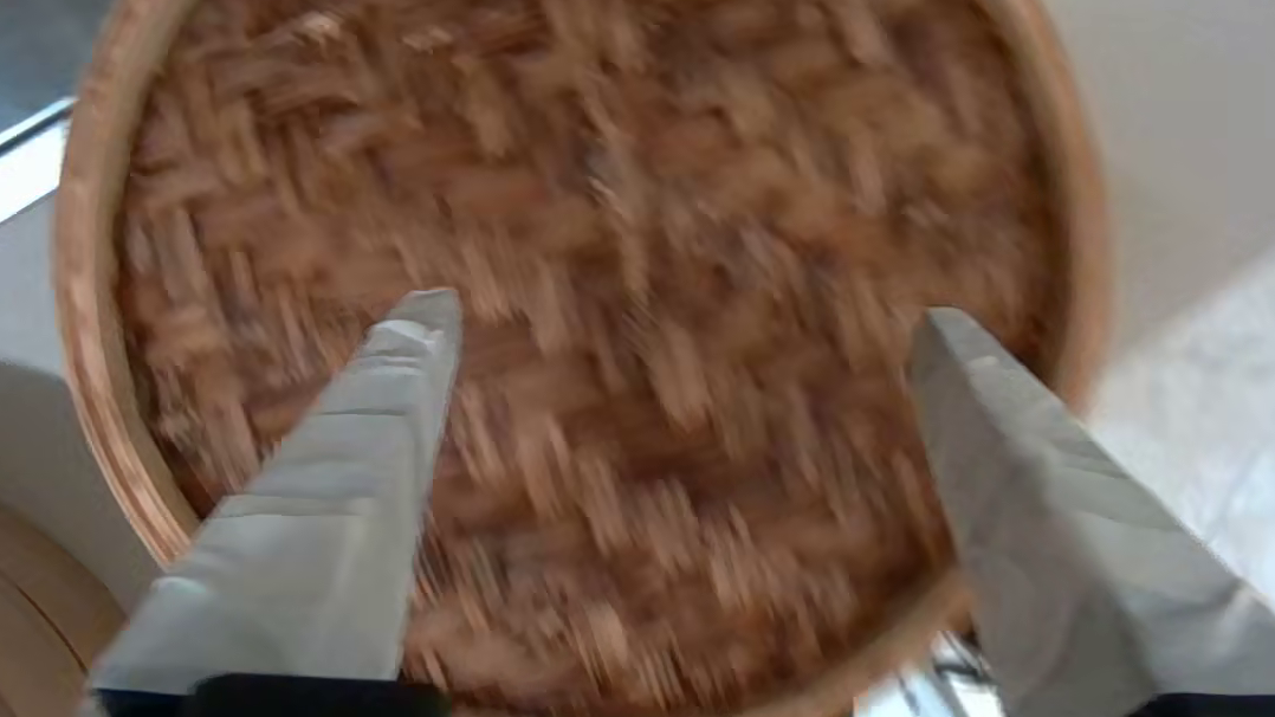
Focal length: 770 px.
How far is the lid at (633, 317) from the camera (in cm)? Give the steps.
True size: about 25.5 cm
Edge pixels: (123, 317), (1057, 317)
Size in pixels = 1057 - 123 = 934 px
Distance = focal length * true size / size in pixels = 770 * 25.5 / 934 = 21.0 cm
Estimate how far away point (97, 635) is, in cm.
27.2
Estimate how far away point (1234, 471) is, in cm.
33.1
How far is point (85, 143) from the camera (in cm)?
19.1
